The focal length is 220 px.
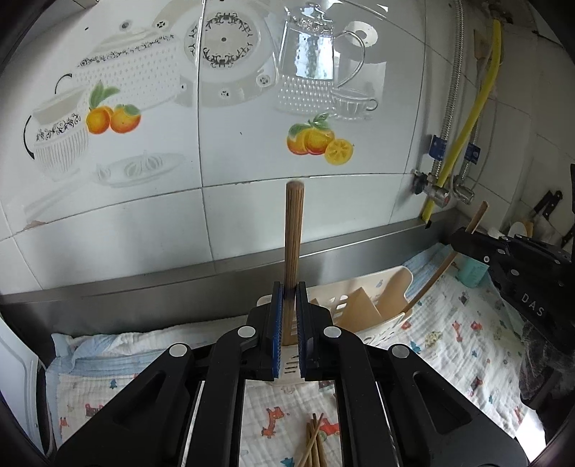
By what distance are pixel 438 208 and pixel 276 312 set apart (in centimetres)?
54.6

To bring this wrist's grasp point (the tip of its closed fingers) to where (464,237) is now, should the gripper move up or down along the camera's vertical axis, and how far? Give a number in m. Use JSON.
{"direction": "up", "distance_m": 0.031}

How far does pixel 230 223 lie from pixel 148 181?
0.383ft

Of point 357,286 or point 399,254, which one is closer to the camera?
point 357,286

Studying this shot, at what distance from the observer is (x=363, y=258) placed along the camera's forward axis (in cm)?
39.1

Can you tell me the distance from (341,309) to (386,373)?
21.5cm

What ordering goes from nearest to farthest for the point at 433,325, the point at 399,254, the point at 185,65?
1. the point at 185,65
2. the point at 433,325
3. the point at 399,254

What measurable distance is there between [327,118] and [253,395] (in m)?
0.374

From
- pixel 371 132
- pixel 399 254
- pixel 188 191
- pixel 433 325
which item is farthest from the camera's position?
pixel 399 254

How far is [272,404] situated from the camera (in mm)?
229

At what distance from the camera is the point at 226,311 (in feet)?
1.046

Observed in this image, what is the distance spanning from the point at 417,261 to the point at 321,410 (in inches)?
16.37

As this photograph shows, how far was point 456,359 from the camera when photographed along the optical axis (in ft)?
0.878

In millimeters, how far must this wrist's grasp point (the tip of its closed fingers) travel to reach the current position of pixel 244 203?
162

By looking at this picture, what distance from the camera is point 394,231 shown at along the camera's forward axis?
0.395 metres

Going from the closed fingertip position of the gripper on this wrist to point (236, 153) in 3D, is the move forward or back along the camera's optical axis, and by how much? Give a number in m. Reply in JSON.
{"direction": "forward", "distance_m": 0.097}

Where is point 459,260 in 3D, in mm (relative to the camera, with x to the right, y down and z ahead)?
(470, 77, 480)

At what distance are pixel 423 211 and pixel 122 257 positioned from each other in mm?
580

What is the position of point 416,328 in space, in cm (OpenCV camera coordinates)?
(23.6, 18.0, 33.6)

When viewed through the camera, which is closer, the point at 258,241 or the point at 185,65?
the point at 185,65

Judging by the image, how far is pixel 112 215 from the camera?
19.7cm

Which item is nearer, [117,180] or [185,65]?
[185,65]

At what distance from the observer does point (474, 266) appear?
400 mm

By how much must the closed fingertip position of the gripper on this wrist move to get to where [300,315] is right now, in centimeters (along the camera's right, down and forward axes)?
(0.5, 0.2, -3.7)

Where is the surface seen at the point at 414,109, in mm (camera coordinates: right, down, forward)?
(205, -203, 282)

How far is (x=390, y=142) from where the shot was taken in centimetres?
30.2

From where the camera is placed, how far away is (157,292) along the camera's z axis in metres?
0.249
